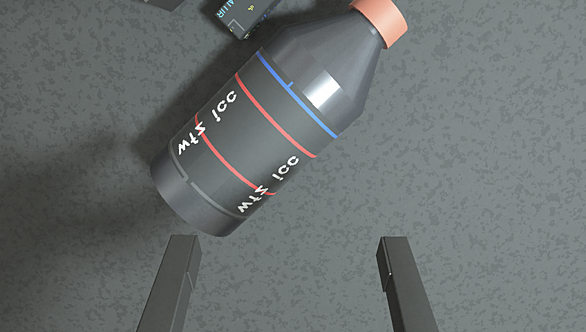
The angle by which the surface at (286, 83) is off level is 20 deg.
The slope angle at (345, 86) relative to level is 37 deg.
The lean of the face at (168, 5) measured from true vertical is 0 deg.
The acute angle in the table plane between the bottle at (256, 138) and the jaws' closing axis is 44 deg.
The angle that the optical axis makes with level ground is 74 deg.
